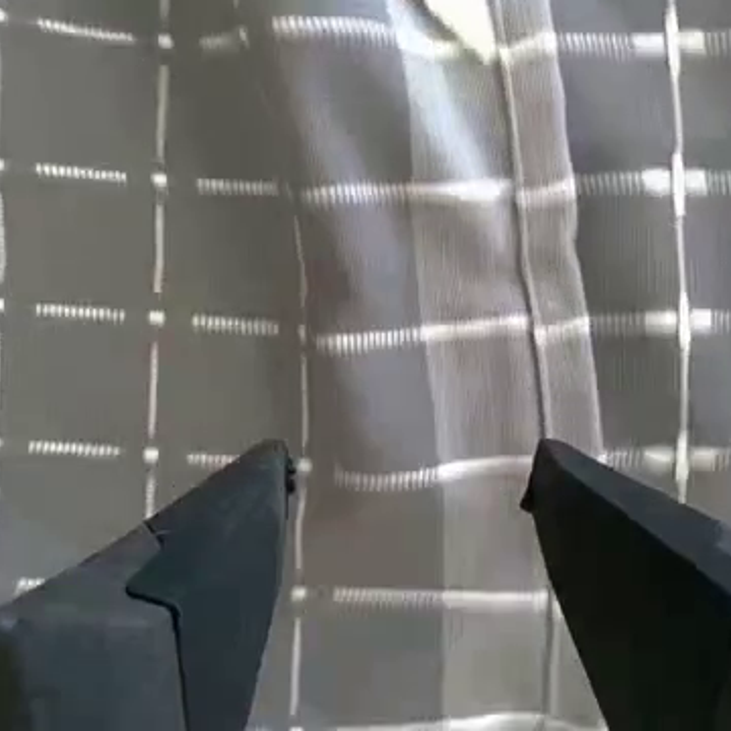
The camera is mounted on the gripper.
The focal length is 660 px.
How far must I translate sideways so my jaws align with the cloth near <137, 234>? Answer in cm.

Roughly 6.5 centimeters left for the cloth near <137, 234>.

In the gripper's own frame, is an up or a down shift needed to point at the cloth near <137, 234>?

The gripper should go up.

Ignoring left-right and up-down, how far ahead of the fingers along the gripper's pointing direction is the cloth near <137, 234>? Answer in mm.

Close to 60 millimeters.

